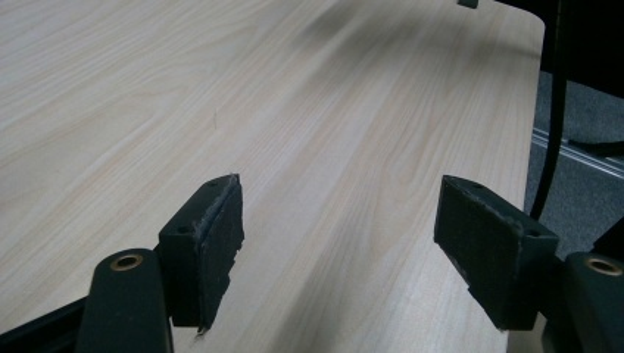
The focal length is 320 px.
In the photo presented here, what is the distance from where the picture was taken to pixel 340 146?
0.206 meters

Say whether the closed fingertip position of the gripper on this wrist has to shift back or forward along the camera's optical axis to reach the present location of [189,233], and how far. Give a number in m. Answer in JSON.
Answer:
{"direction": "back", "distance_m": 0.046}

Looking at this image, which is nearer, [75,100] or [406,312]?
[406,312]

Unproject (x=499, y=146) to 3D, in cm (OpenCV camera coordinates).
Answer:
(13.0, -2.1, 22.0)

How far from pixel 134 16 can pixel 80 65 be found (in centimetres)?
7.1

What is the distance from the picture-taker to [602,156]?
1097 mm

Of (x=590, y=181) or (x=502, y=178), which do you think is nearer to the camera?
(x=502, y=178)

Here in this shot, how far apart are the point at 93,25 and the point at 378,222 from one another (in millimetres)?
269

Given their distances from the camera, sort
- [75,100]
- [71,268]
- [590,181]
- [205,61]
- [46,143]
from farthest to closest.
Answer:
1. [590,181]
2. [205,61]
3. [75,100]
4. [46,143]
5. [71,268]

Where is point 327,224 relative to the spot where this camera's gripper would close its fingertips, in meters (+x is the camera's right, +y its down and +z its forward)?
(-0.001, 0.018, 0.059)

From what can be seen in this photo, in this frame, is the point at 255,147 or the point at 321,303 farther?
the point at 255,147

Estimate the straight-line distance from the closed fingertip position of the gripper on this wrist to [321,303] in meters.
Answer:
0.062

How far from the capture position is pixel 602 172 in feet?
3.526

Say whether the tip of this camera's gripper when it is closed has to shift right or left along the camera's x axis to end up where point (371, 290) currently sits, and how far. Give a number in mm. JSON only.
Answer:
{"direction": "right", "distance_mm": 19}

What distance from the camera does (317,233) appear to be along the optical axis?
6.64 inches

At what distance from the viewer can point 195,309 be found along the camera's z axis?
70mm

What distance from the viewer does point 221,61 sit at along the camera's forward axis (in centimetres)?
24.4

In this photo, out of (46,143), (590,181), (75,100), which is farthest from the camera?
(590,181)

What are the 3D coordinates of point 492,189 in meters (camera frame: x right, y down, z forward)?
(0.112, 0.008, 0.197)

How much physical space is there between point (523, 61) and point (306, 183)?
0.244 m

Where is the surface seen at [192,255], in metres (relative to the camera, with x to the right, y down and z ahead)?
(-0.025, 0.017, 0.067)

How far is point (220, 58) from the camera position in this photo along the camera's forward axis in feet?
0.806

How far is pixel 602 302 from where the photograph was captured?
0.054 m

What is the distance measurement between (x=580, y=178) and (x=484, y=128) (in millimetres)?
1125

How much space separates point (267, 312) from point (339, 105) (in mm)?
146

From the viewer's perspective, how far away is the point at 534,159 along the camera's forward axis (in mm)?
1082

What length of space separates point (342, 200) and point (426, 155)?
0.226 feet
